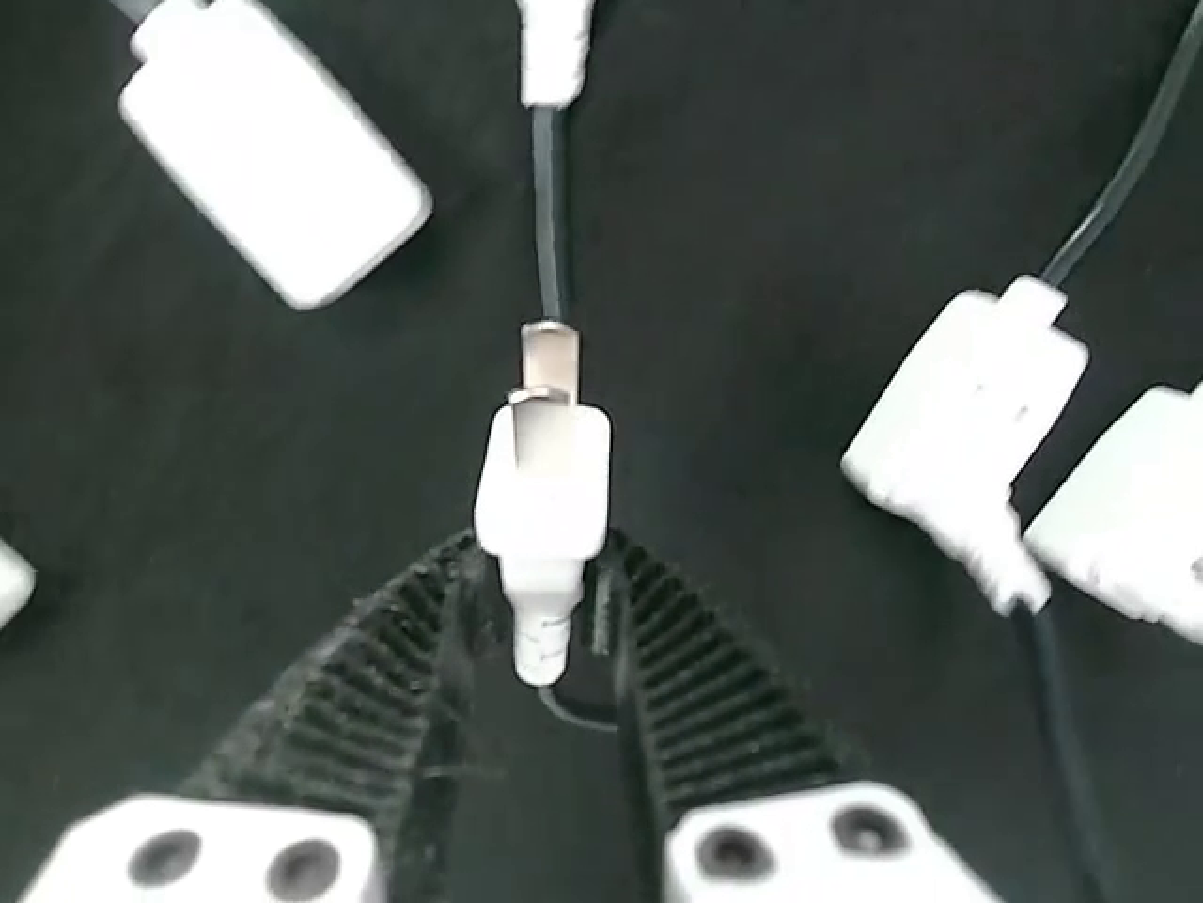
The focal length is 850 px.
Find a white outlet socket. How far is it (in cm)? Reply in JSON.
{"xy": [271, 147], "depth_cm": 15.3}
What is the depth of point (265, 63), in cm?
15.1
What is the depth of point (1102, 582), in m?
0.199
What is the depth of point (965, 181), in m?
0.192
